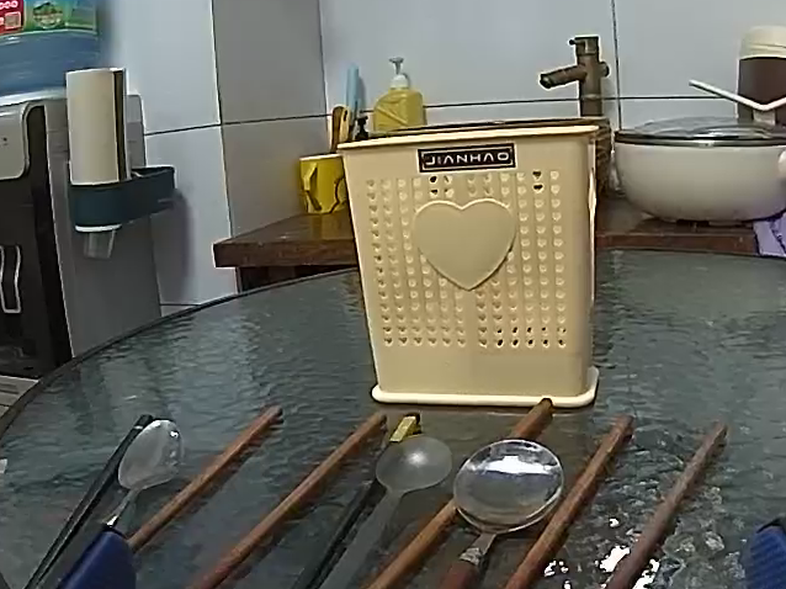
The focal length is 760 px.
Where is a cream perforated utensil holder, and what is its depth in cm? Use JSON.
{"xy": [482, 274], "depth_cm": 42.4}
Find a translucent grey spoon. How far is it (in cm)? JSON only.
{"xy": [412, 465], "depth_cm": 35.1}
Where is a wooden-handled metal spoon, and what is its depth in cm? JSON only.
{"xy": [504, 487], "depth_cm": 31.3}
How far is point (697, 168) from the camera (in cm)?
94.3
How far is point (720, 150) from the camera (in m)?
0.923
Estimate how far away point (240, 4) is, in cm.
120.1
